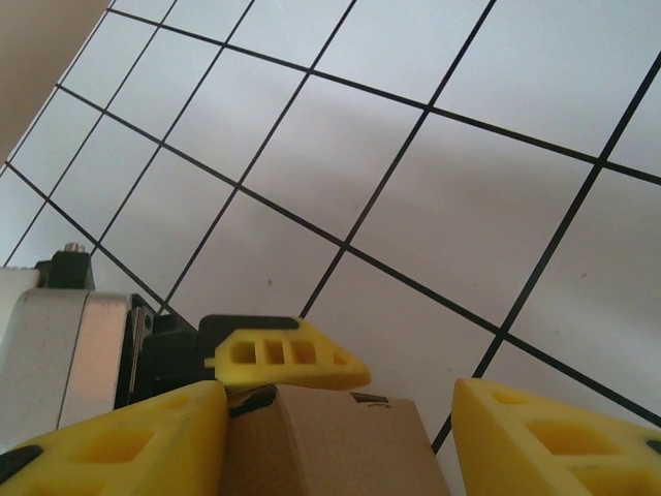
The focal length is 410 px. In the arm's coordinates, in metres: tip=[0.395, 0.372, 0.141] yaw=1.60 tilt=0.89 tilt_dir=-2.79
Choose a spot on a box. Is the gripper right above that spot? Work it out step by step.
Box: at (300, 441)
Where the gripper would land: (339, 402)
Gap right in the image ≈ -0.004 m
Gap up in the image ≈ -0.008 m
Image right, in the arm's axes = (cos(yaw), sin(yaw)) = (cos(1.60), sin(1.60)) = (-0.029, 1.000)
Image up, in the arm's axes = (-sin(yaw), cos(yaw)) = (-1.000, -0.029)
Move = gap right · image right + gap up · image up = -0.004 · (-0.029, 1.000) + (-0.008) · (-1.000, -0.029) = (0.008, -0.004) m
New position = tip + move = (0.395, 0.372) + (0.008, -0.004) = (0.403, 0.368) m
Length of the move = √(0.008² + (-0.004)²) = 0.009 m
Lined up (within 0.02 m)? 0.009 < 0.02, so yes
